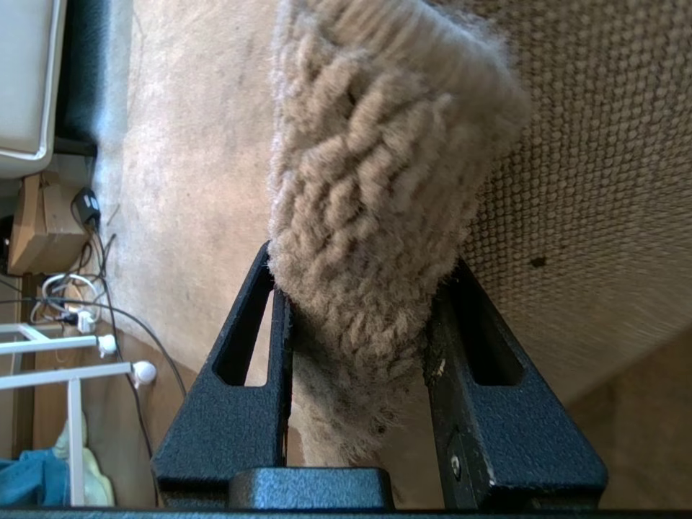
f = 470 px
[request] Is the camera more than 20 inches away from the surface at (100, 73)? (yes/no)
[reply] Yes
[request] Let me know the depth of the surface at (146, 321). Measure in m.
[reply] 1.044 meters or so.
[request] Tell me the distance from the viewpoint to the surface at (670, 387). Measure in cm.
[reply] Maybe 36.7 centimeters.
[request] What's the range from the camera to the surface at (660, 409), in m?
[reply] That's 0.371 meters.
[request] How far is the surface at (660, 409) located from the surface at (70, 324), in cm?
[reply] They're about 145.2 centimeters apart.
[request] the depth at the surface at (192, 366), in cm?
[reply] The surface at (192, 366) sits about 89.0 centimeters away.
